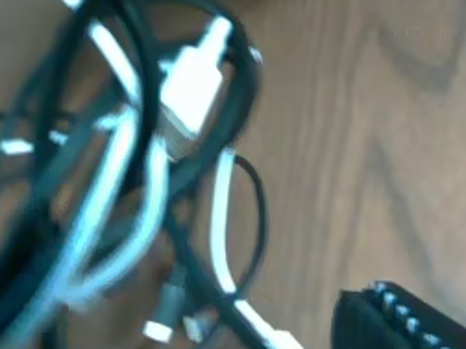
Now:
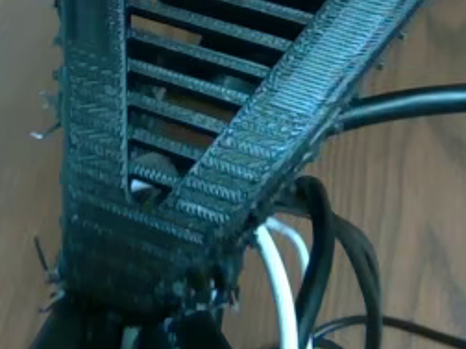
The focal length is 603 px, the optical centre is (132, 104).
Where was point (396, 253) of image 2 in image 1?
[342, 163]
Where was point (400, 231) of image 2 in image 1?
[347, 142]
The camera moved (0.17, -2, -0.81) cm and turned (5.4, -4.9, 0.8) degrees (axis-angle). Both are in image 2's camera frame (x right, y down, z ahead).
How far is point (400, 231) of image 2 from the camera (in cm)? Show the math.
In image 1: (347, 142)
Lens distortion: small
Without the rotation = (347, 142) rotated by (-5.4, 4.9, -0.8) degrees = (411, 198)
Parallax in y = 198 − 231 = -33 px
Pixels from centre = 198 − 104 = 94 px
Depth = (focal length × move down − pixels from centre × move ahead) ÷ parallax = (603 × (-2) − 94 × (-0.81)) ÷ (-33) = (-1206 − (-76.14)) ÷ (-33) = -1129.86 ÷ (-33) = 34.2 cm
